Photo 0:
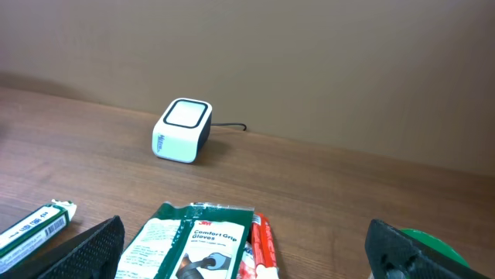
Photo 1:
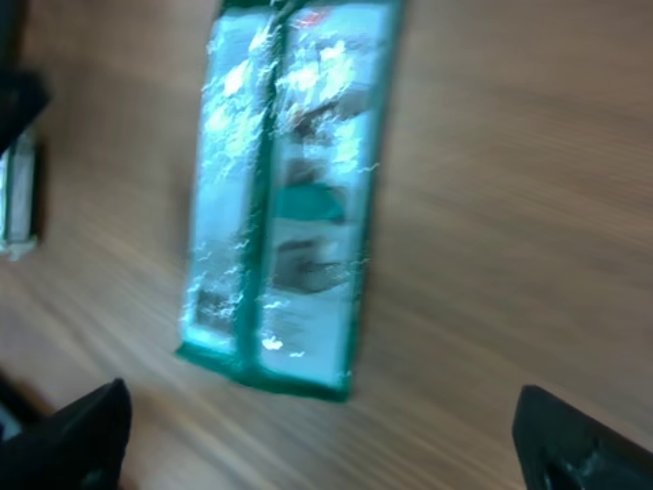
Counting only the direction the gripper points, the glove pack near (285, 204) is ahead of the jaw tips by 7.9 inches.
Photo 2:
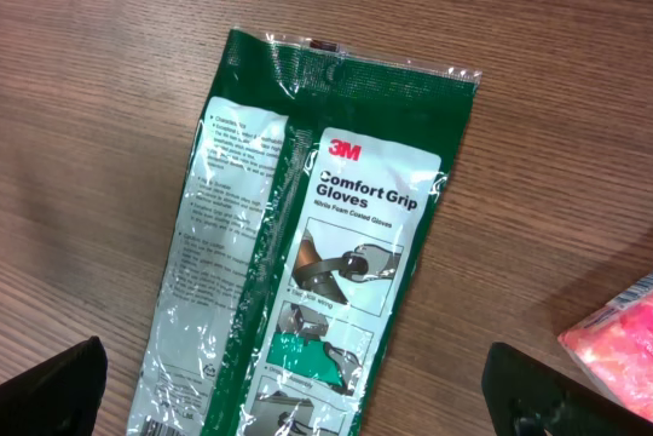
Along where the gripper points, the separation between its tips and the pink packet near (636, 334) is 2.2 inches.
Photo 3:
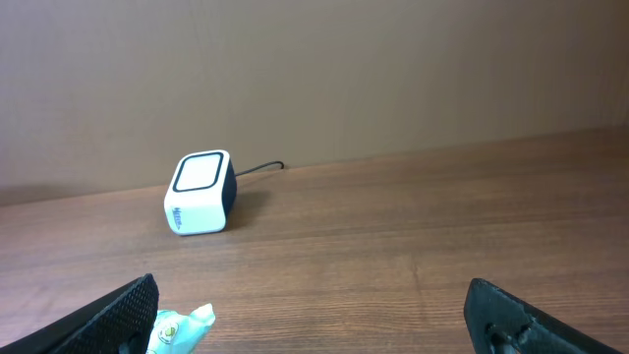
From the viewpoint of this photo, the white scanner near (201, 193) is 18.1 inches away.
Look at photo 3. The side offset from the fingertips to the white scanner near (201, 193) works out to 6.3 inches to the left.
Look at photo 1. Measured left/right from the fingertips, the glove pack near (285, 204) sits 1.0 inches to the left.
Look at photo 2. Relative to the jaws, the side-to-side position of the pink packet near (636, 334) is 5.5 inches to the right.
